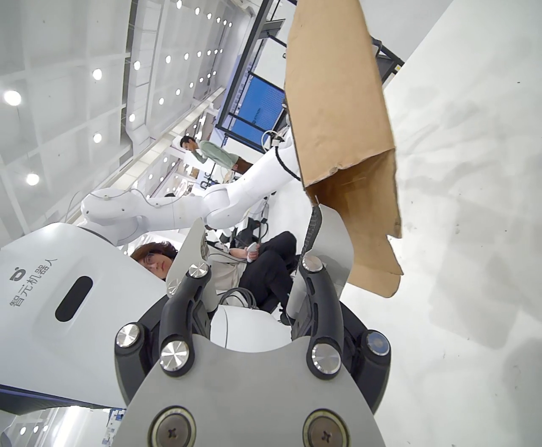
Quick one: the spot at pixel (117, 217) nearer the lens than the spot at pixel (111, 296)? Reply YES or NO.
NO
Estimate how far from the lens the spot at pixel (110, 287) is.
about 0.33 metres
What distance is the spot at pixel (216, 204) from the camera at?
about 0.55 metres
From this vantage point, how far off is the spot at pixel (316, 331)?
about 0.07 metres
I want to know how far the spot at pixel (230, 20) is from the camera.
about 4.93 metres
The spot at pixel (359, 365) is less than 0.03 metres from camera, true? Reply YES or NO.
NO
